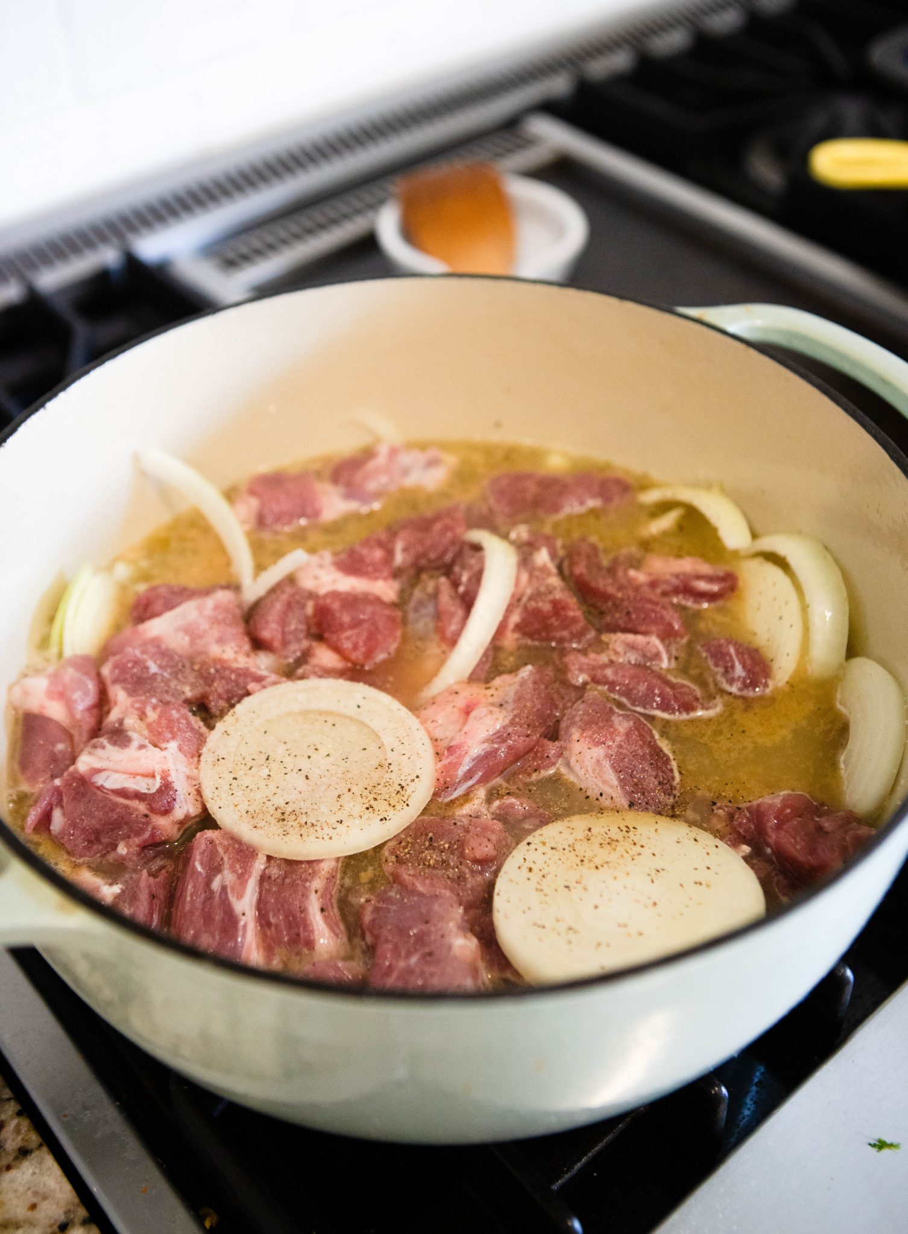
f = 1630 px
> For this image, determine the depth of the thick onion slice at 617,893. Measure in millimeters. Tell me briefly.
Somewhere near 461 mm.
> is the white onion ring at 478,613 closer than 1000 mm to the camera
True or false?
True.
> Tell me the distance from the viewpoint to the white ramekin at 534,227. Measure in millimeters. Tell me briefly.
I'd say 722 mm.
> Need the farther of the spot at 83,467 and the spot at 632,271 from the camera. Tell me briefly.
The spot at 632,271.
> Distance of the spot at 669,687 from the lens in millimeters? Tell me briefly.
Approximately 553 mm.
> i need the depth for the spot at 862,634
Measure in millimeters. Tell me briefly.
It's 554 mm away.
